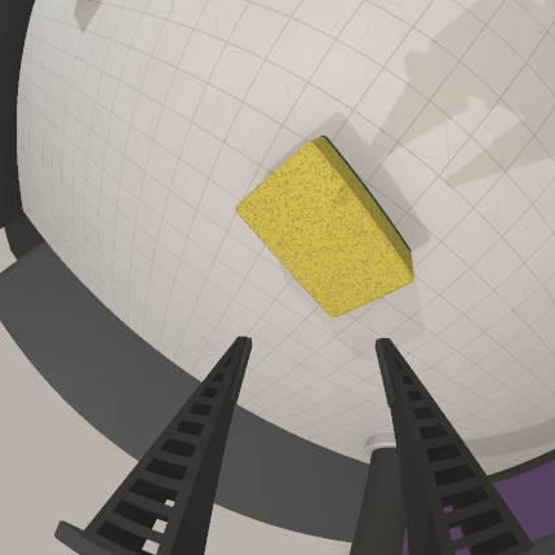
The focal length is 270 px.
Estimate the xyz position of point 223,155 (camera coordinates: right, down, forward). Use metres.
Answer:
(-0.040, -0.087, 0.180)

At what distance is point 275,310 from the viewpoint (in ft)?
0.823

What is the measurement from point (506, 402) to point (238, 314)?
338 millimetres

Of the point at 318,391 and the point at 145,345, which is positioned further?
the point at 145,345

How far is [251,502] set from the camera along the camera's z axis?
1.393ft

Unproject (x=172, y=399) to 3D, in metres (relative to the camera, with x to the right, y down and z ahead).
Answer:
(-0.222, 0.257, 0.505)

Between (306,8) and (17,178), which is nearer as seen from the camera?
(306,8)

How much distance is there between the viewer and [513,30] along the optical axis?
0.203ft

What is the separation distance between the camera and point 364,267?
0.151 meters

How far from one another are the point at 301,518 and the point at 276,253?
1.982ft

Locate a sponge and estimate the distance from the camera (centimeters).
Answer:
(328, 230), 14.5 centimeters

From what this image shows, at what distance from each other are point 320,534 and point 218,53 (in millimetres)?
786

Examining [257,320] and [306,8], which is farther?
[257,320]

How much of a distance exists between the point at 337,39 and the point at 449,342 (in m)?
0.248

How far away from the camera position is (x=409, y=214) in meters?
0.157

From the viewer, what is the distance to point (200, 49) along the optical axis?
0.448ft

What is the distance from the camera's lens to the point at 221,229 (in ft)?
0.718

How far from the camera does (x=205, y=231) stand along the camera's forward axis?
22.7 cm
